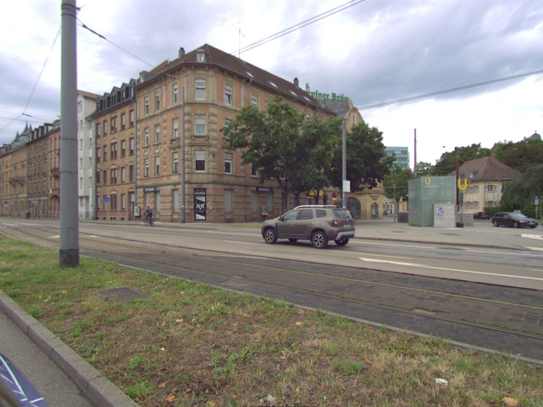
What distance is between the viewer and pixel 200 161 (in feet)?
113

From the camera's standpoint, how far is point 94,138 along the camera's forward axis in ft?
152

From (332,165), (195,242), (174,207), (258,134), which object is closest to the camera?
(195,242)

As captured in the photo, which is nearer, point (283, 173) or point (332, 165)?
point (283, 173)

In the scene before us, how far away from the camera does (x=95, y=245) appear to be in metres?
14.7

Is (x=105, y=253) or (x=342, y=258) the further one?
(x=105, y=253)

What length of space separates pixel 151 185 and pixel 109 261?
2967 centimetres

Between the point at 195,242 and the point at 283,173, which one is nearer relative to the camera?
the point at 195,242

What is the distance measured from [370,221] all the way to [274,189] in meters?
28.1

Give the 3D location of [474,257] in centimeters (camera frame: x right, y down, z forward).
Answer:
(649, 168, 1071)

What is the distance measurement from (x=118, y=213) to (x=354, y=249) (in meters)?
37.7

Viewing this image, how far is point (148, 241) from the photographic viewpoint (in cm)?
1649

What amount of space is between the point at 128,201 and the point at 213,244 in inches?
1220

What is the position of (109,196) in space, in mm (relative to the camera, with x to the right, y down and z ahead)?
(-21506, -890, 45310)

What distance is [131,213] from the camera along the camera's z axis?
1647 inches

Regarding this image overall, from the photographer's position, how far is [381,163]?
141ft

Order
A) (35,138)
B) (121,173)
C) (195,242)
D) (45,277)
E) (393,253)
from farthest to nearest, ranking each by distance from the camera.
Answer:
(35,138) → (121,173) → (195,242) → (393,253) → (45,277)

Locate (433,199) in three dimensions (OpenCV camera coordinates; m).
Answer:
(13.35, -0.35, 27.64)

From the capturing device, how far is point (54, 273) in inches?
296

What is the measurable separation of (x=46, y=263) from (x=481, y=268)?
1139cm

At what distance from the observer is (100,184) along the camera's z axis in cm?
4723

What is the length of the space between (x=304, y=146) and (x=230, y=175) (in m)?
9.99

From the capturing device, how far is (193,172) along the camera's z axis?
33.6 m
